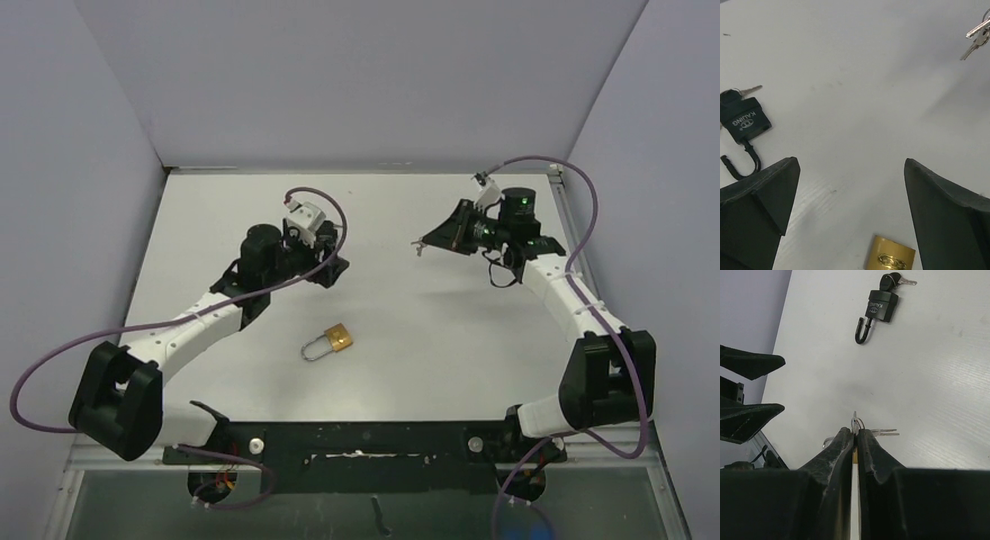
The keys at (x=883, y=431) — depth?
Approx. 38.7 centimetres
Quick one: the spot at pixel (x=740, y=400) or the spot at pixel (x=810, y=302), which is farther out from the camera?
The spot at pixel (x=810, y=302)
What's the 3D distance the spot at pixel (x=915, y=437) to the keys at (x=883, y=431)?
Approx. 6.1 centimetres
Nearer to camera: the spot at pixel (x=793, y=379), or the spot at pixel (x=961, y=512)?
The spot at pixel (x=961, y=512)
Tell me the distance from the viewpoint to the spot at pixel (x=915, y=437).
Approx. 34.5 centimetres
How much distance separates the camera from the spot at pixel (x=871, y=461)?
Approx. 8.5 centimetres
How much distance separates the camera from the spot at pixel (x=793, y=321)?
Approx. 67.4 centimetres
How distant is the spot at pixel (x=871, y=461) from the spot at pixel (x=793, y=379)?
Approx. 60.1 centimetres
